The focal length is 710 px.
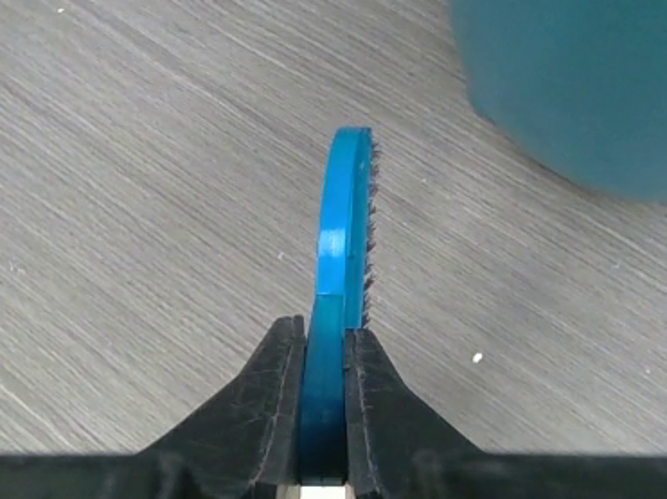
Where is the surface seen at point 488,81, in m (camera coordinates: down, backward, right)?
(-0.074, -0.311, 0.068)

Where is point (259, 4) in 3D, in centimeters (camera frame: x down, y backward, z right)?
(-14.0, -40.4, -4.2)

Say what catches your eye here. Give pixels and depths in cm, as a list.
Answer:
- blue brush (344,230): 16.6 cm
- table (83,96): 40.5 cm

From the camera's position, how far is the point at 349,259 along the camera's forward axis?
160mm

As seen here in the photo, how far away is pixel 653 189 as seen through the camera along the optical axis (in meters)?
0.30

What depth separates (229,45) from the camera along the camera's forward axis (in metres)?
0.40

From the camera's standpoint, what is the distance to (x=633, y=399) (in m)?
0.34

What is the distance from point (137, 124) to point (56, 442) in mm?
178

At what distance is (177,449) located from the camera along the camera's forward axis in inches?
3.20

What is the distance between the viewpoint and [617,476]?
0.03 metres

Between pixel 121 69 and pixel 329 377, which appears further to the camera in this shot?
pixel 121 69

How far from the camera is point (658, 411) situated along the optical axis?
335mm

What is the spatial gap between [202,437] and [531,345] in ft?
0.94

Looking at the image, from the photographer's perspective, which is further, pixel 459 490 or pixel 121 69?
pixel 121 69

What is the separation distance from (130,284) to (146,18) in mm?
157

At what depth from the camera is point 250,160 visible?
0.39 metres

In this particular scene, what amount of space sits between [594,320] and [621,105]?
0.461ft
